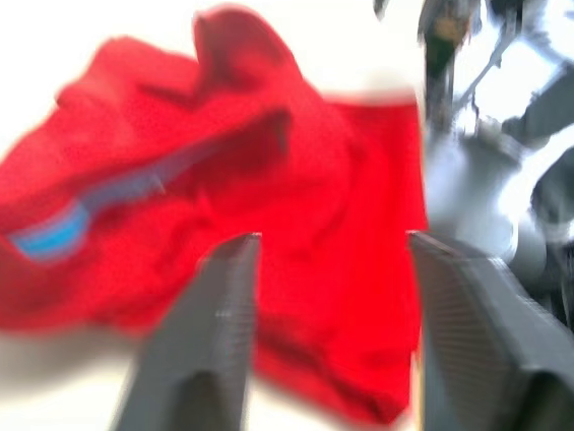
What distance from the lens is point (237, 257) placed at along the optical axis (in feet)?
0.258

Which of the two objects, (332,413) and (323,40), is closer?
(332,413)

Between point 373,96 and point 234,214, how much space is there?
173mm

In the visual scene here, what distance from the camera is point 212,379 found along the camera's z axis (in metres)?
0.058

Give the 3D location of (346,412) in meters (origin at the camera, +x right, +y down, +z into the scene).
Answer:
(0.024, 0.080, 0.162)

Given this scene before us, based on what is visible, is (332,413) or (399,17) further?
(399,17)

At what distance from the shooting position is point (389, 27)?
0.361 meters

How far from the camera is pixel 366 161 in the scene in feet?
0.794

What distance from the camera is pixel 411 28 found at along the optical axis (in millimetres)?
368

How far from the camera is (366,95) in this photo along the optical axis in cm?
29.5

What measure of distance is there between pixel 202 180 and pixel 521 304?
0.458ft

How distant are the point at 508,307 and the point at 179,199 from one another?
137 millimetres

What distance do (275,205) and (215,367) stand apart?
0.415ft

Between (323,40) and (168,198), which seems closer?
(168,198)

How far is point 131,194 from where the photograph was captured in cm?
16.1

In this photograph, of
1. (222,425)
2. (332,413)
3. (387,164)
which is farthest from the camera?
(387,164)

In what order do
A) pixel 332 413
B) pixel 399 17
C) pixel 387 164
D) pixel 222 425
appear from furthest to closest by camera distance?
pixel 399 17 → pixel 387 164 → pixel 332 413 → pixel 222 425

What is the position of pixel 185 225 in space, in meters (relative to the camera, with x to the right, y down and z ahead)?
(-0.042, 0.004, 0.165)

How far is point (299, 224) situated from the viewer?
0.178 meters

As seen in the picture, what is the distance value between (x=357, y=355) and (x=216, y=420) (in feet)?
0.399

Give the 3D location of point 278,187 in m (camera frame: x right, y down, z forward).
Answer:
(-0.004, -0.013, 0.183)

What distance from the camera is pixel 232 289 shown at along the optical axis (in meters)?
0.071

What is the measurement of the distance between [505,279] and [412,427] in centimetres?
12.3
